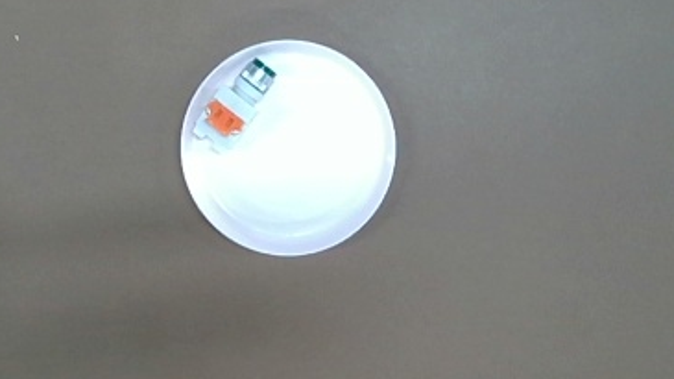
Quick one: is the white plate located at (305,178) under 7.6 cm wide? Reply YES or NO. NO
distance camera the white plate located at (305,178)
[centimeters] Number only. 62.9
